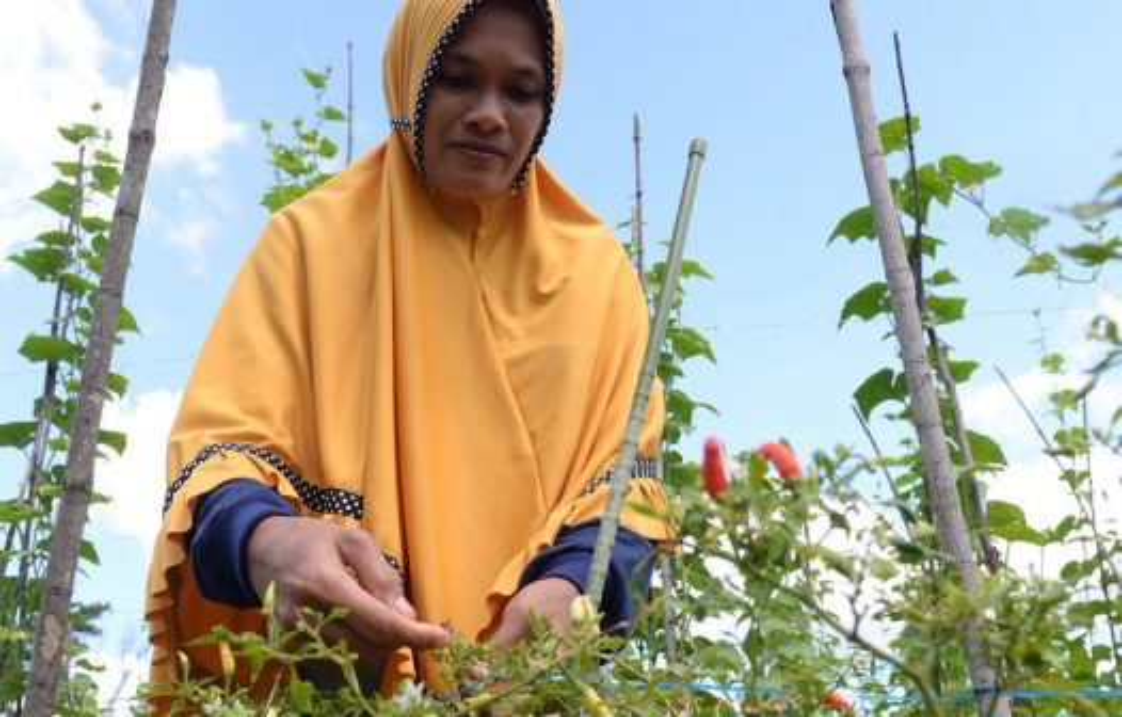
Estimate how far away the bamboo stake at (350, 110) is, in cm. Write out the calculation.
Endpoints: (351, 40), (349, 164)
Real size ≈ 36.4 cm
Size in pixels = √((351 - 349)² + (164 - 40)²) = 124 px
Focal length ≈ 1320 px
Distance = focal length × real size / size in pixels = 1320 × 36.4 / 124 = 387.5 cm
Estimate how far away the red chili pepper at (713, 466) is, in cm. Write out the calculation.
Endpoints: (707, 437), (718, 496)
Real size ≈ 2.5 cm
Size in pixels = √((718 - 707)² + (496 - 437)²) = 60 px
Distance = focal length × real size / size in pixels = 1320 × 2.5 / 60 = 55.0 cm
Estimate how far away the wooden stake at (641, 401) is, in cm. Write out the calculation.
Endpoints: (703, 138), (590, 603)
Real size ≈ 25.6 cm
Size in pixels = √((703 - 590)² + (603 - 138)²) = 479 px
Distance = focal length × real size / size in pixels = 1320 × 25.6 / 479 = 70.5 cm
